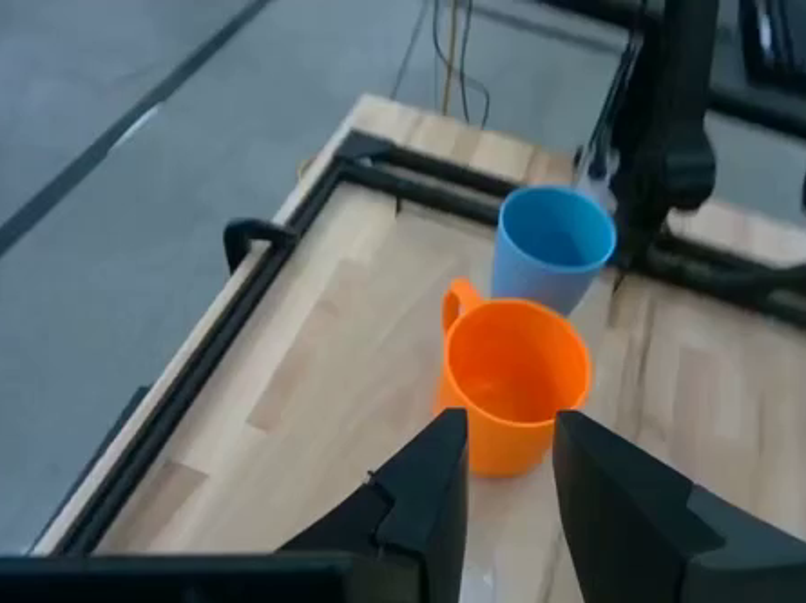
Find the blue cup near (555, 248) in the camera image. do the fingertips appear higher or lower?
Lower
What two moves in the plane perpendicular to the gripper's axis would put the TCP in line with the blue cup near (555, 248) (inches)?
Right: 2.3 in / down: 1.4 in
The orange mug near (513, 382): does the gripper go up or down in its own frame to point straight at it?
Down
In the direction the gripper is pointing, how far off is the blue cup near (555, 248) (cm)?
Approx. 33.6 cm
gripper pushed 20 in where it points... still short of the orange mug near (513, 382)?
No
